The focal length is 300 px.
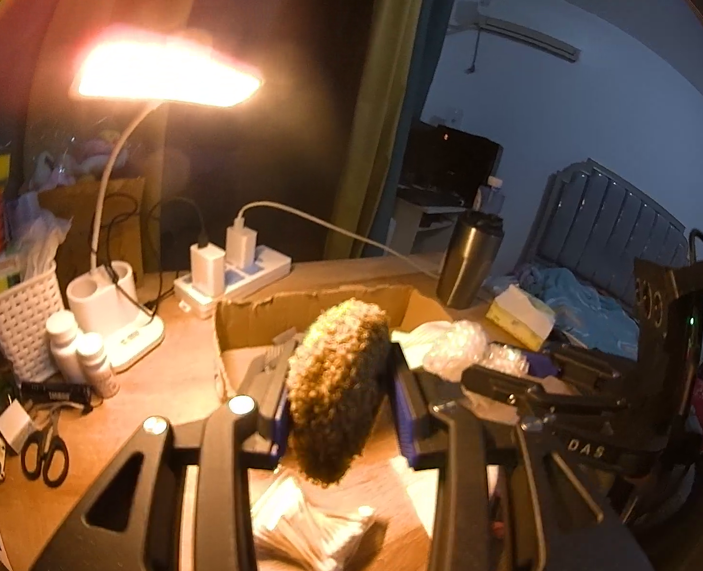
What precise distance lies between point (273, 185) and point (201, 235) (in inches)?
20.47

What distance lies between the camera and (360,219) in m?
1.082

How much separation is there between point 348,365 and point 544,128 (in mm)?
2281

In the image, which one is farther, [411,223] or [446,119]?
[446,119]

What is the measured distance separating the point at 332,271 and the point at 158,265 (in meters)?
0.326

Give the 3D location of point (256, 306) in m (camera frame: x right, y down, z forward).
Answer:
(-0.100, 0.022, 0.297)

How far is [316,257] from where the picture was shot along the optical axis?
1.113 meters

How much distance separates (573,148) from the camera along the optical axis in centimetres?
147.1

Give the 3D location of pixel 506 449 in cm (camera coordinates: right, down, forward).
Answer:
(4.2, 4.4, 6.2)

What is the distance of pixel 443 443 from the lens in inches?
2.61

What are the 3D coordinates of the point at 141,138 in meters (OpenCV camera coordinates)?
(-0.313, -0.220, 0.316)

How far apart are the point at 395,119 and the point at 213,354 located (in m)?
0.979

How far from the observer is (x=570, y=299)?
131.6 cm

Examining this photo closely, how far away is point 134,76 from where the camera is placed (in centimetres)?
9.1

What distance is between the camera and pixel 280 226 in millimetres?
924

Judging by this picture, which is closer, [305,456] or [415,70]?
[305,456]

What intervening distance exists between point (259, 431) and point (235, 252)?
0.377 metres

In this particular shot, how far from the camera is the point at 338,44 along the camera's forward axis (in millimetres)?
726

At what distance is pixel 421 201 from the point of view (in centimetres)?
130.6

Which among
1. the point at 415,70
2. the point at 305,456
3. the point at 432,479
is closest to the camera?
the point at 305,456

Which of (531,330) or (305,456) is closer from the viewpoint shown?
(305,456)

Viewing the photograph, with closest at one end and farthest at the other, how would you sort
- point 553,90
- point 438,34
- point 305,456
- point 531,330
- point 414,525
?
point 305,456 < point 414,525 < point 531,330 < point 438,34 < point 553,90
